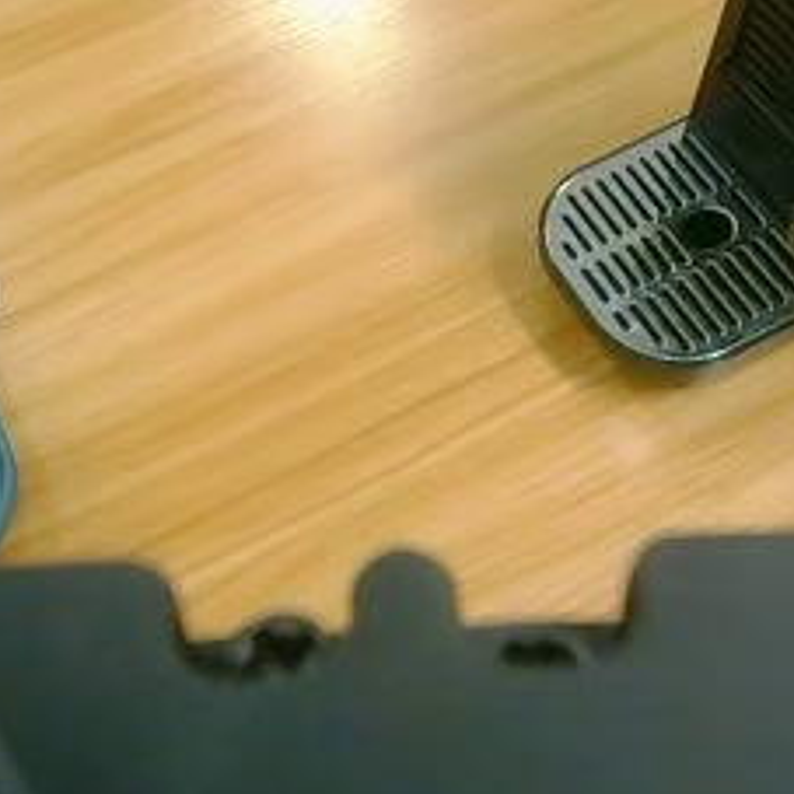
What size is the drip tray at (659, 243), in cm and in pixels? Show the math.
True span ~ 7.3 cm
Opposite edges: (577, 301), (765, 207)
Span in the image = sqrt((765 - 577)**2 + (301 - 207)**2) = 210 px
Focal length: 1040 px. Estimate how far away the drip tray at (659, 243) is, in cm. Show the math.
Distance from the camera = focal length * true span / span in the image = 1040 * 7.3 / 210 = 36.2 cm
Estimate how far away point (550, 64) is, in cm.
41.1
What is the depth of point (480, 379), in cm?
34.8
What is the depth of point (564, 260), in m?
0.34
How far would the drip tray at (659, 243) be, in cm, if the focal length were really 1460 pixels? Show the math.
Distance from the camera = focal length * true span / span in the image = 1460 * 7.3 / 210 = 50.8 cm
